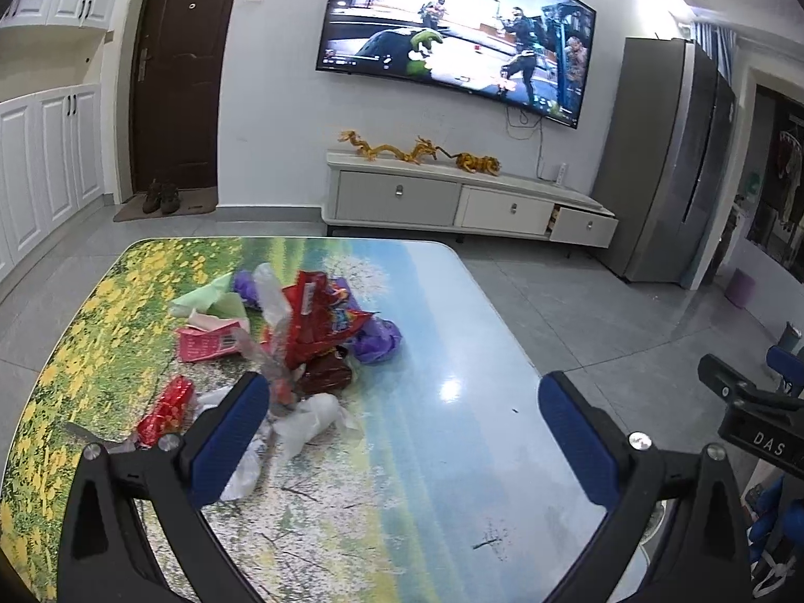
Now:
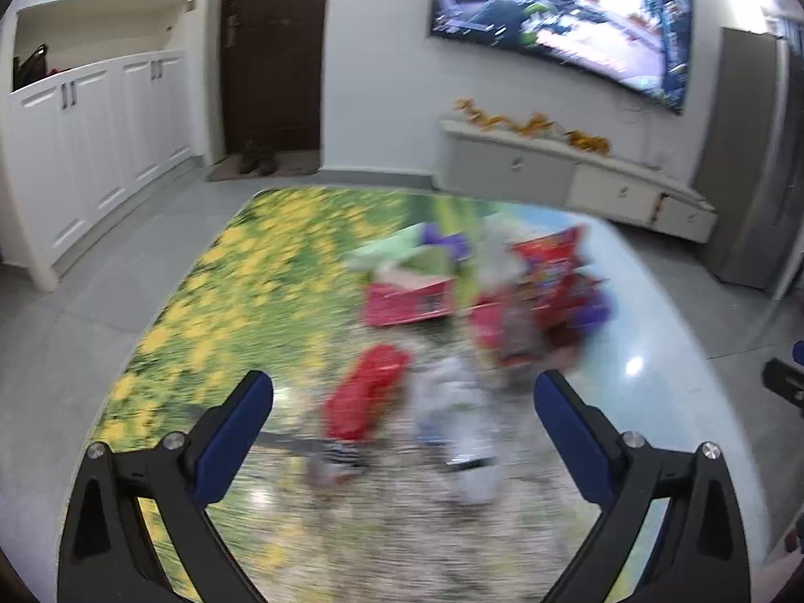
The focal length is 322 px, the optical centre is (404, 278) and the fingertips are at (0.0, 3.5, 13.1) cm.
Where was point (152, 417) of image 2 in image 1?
[46, 433]
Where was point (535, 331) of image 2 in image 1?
[285, 365]
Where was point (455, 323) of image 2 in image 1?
[249, 358]
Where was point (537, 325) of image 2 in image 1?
[287, 360]
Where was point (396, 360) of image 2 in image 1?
[181, 388]
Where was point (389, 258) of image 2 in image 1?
[200, 304]
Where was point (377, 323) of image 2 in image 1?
[186, 360]
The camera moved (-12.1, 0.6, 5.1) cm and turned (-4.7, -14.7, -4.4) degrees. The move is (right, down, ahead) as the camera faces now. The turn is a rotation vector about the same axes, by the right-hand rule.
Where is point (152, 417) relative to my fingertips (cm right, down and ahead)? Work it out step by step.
Same point in image 1: (46, 433)
Lens distortion: too large to triangulate
Depth ≈ 16.0 cm
Right of the camera ≈ -18.0 cm
Down from the camera ≈ 9.9 cm
From the fingertips = (right, down, depth) - fingertips = (-18.0, 9.9, 16.0) - (0.0, 3.5, 13.1) = (-18.0, 6.4, 2.9) cm
Is that point where the fingertips would close? no
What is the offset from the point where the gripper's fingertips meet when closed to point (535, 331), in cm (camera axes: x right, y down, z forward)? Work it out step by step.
Same point in image 1: (285, 365)
Lens distortion: too large to triangulate
Depth ≈ 20.0 cm
Right of the camera ≈ 8.7 cm
Down from the camera ≈ 3.5 cm
From the fingertips = (right, down, depth) - fingertips = (8.7, 3.5, 20.0) - (0.0, 3.5, 13.1) = (8.7, 0.0, 6.9) cm
Is that point where the fingertips would close? no
